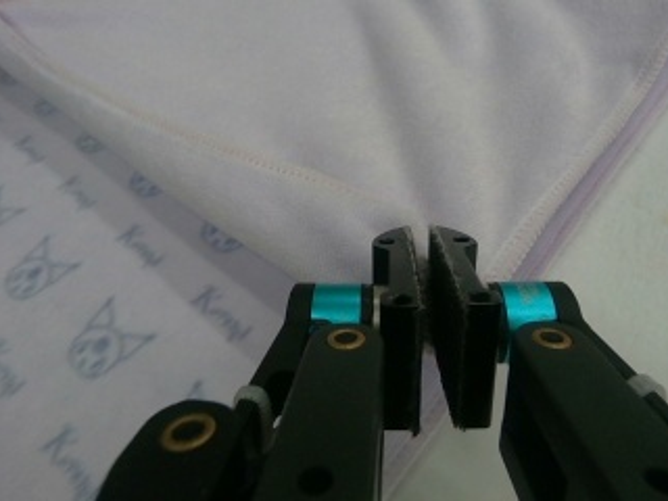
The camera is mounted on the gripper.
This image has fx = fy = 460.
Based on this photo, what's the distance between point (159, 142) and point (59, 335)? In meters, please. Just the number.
0.080
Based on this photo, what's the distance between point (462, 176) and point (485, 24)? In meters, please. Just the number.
0.085
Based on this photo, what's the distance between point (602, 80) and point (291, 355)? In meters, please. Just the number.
0.169
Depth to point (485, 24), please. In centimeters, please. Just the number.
19.5
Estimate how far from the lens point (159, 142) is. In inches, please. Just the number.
7.2
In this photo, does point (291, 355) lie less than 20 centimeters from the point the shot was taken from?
Yes
